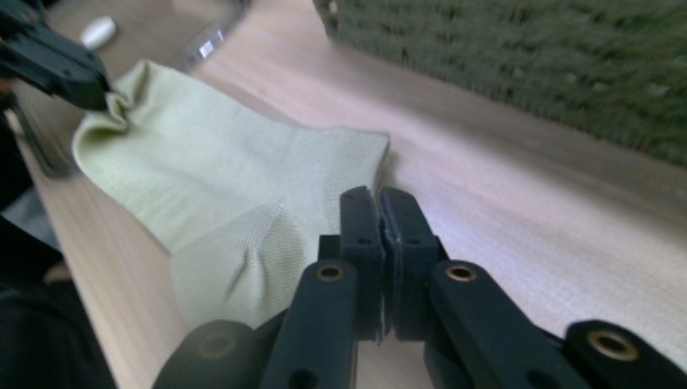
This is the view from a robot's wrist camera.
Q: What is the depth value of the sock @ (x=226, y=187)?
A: 16.1 cm.
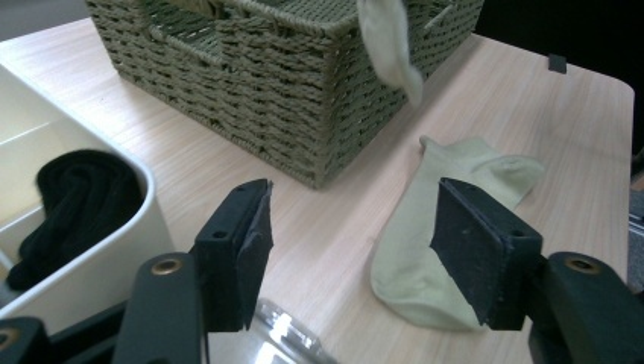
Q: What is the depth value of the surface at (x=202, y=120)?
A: 27.9 cm.
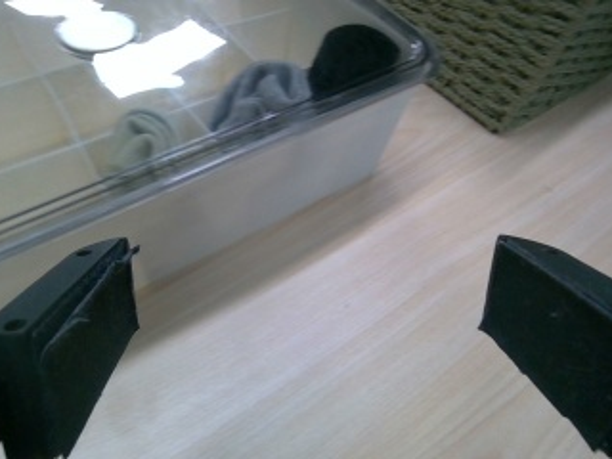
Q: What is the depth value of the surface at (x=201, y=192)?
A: 16.9 cm.
